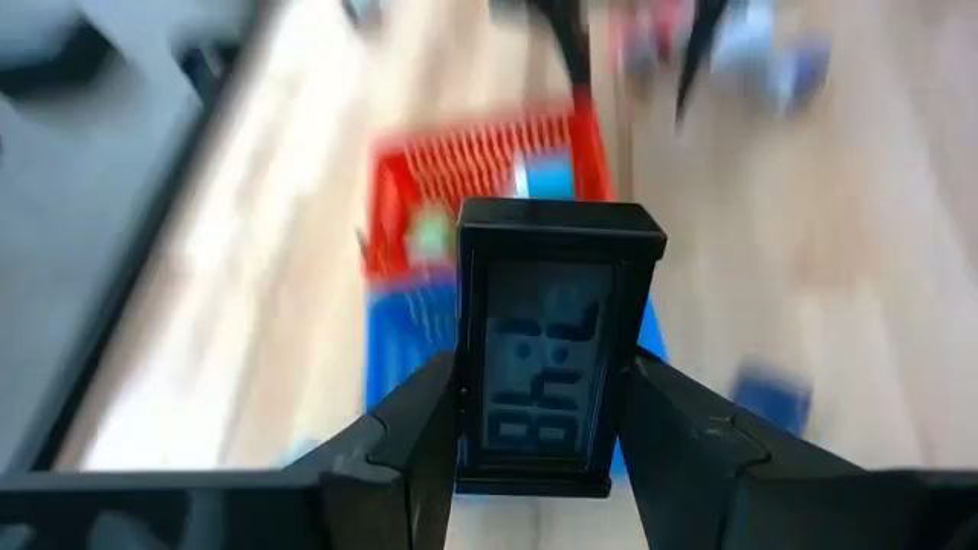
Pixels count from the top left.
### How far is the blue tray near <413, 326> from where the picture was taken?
The depth is 0.283 m.

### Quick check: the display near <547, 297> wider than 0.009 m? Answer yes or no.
yes

